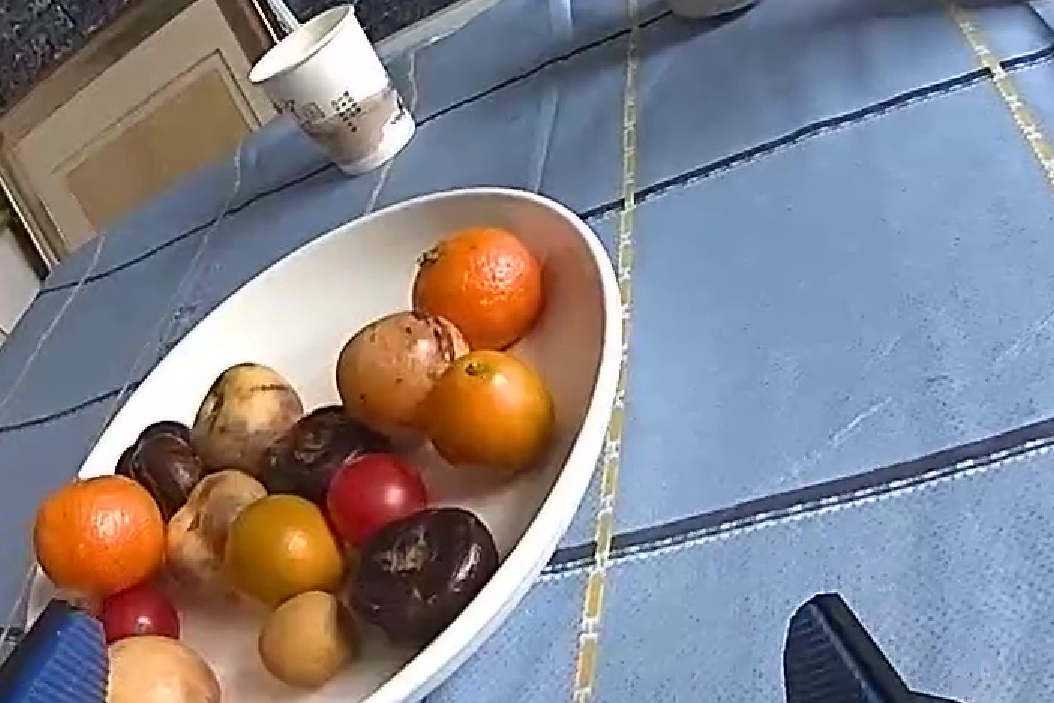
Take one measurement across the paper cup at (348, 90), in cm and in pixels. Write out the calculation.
Physical size ~ 5.7 cm
Edge pixels: (299, 123), (383, 67)
Apparent size = sqrt((383 - 299)**2 + (123 - 67)**2) = 101 px
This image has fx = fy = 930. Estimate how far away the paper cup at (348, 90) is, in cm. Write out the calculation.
Distance = focal length * physical size / apparent size = 930 * 5.7 / 101 = 52.5 cm
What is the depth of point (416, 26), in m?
1.392
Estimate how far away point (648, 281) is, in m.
0.322
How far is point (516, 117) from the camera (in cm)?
47.7
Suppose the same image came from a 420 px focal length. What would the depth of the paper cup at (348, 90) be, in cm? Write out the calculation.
Distance = focal length * physical size / apparent size = 420 * 5.7 / 101 = 23.7 cm
